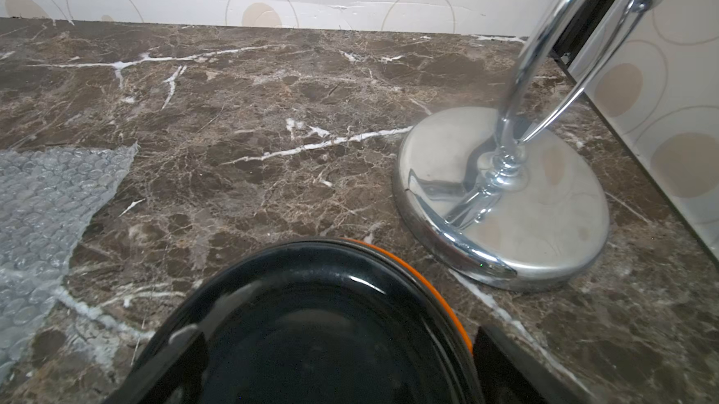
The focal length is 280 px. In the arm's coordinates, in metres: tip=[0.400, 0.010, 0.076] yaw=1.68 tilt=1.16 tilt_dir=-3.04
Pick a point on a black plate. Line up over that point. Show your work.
Black plate: at (321, 281)
Where the gripper would land: (338, 369)
Error right in the picture ≈ -0.010 m
Error up in the picture ≈ 0.039 m
Picture right, in the arm's axes = (cos(yaw), sin(yaw)) = (cos(1.68), sin(1.68)) = (-0.109, 0.994)
Picture up, in the arm's axes = (-sin(yaw), cos(yaw)) = (-0.994, -0.109)
Move = error right × picture right + error up × picture up = -0.010 × (-0.109, 0.994) + 0.039 × (-0.994, -0.109) = (-0.038, -0.014) m
New position = tip + move = (0.400, 0.010) + (-0.038, -0.014) = (0.362, -0.004) m
Distance to move = √((-0.038)² + (-0.014)²) = 0.040 m
Already lined up (within 0.02 m)? 0.040 ≥ 0.02, so no
